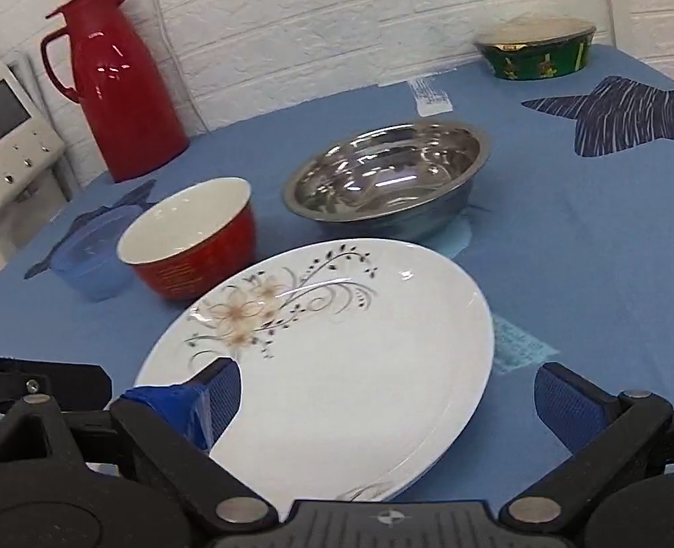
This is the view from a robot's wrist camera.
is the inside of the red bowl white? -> yes, it's white
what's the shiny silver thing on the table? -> It's a metal bowl.
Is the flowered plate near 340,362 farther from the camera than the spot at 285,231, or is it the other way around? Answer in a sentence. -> Comparing the spot at 285,231 and the flowered plate near 340,362, the more distant object is the spot at 285,231.
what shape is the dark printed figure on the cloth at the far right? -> a star
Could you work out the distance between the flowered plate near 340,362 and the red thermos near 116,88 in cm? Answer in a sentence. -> The estimated distance from the red thermos near 116,88 to the flowered plate near 340,362 is 60.5 centimeters.
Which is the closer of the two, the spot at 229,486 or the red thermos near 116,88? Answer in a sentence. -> From the camera's viewpoint, the closer of the spot at 229,486 and the red thermos near 116,88 is the spot at 229,486.
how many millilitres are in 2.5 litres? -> There are 2500 millilitres in 2.5 litres.
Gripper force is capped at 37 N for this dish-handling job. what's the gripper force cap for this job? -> The gripper force cap is 37 N.
